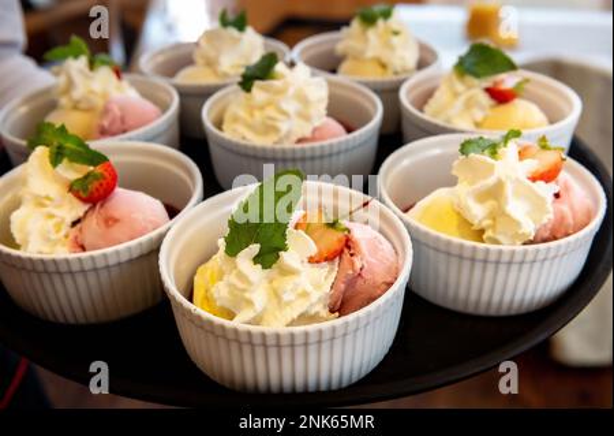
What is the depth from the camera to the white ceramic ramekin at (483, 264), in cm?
50.6
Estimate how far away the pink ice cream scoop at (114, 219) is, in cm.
51.7
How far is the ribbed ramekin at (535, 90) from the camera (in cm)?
60.1
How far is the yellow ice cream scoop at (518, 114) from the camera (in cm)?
58.7
